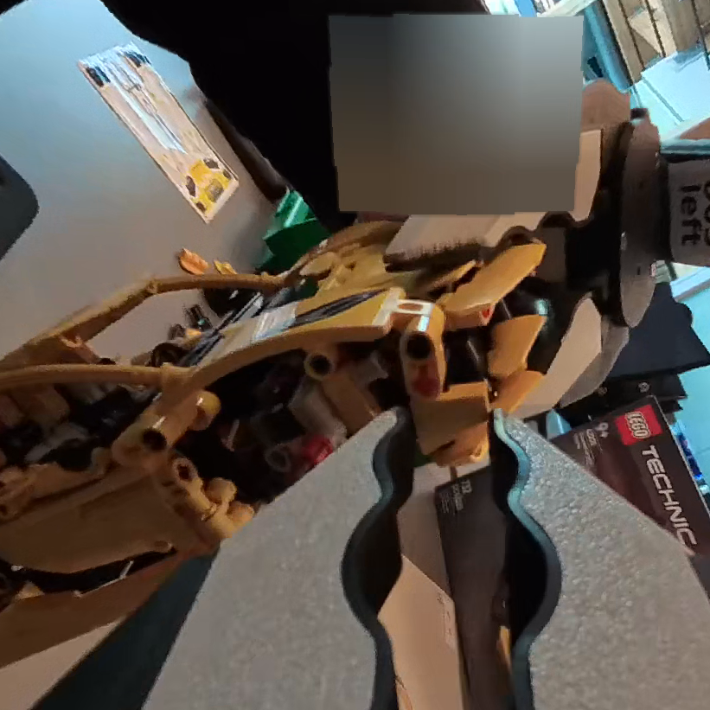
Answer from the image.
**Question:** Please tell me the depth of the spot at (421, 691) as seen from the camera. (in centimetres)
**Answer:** The spot at (421, 691) lies at roughly 52cm from the camera.

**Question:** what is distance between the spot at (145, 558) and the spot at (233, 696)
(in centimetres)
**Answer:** Measured in 3D, the distance from the spot at (145, 558) to the spot at (233, 696) is 13cm.

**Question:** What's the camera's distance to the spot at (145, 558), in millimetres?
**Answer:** The spot at (145, 558) sits 190mm from the camera.

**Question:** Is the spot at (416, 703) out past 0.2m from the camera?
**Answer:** Yes.

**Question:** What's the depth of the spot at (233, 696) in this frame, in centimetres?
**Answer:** The camera is separated from the spot at (233, 696) by 7cm.

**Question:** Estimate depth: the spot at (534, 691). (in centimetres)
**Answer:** The distance between the lens and the spot at (534, 691) is 7cm.

